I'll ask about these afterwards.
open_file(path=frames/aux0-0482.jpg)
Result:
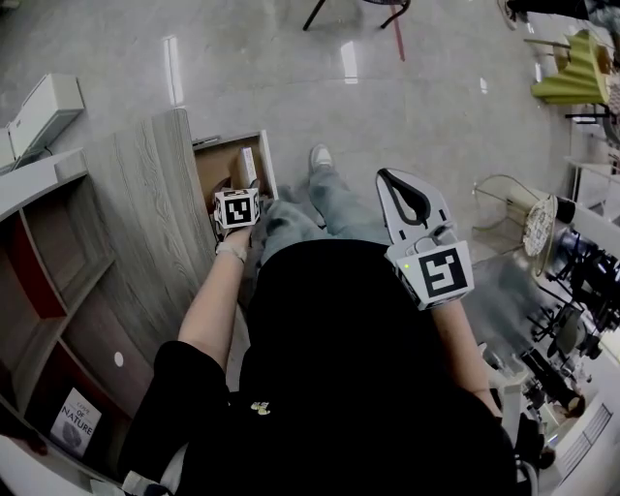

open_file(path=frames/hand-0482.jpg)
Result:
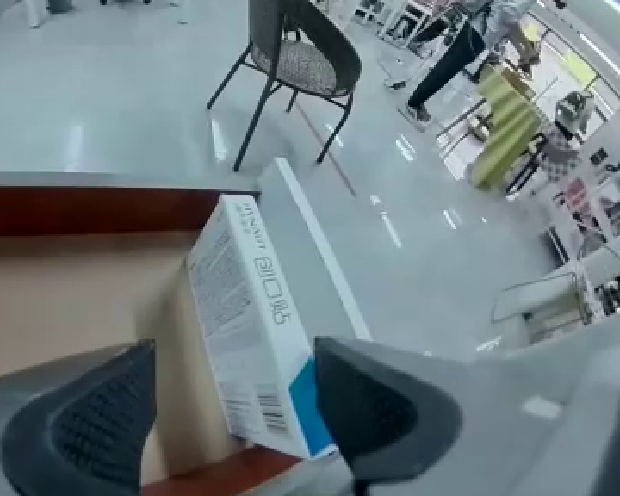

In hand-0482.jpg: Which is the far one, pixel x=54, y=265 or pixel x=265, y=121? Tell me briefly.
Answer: I think pixel x=265, y=121.
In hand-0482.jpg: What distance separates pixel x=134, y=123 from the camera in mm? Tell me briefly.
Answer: Close to 851 millimetres.
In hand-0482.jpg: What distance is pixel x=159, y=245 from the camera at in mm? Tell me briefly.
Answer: 184 millimetres or so.
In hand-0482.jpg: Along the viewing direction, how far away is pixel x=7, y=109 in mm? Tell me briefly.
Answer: That's 540 millimetres.
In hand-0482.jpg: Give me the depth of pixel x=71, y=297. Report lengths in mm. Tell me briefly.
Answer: I'd estimate 128 millimetres.
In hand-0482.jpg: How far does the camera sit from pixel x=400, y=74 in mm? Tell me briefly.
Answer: I'd say 2786 millimetres.
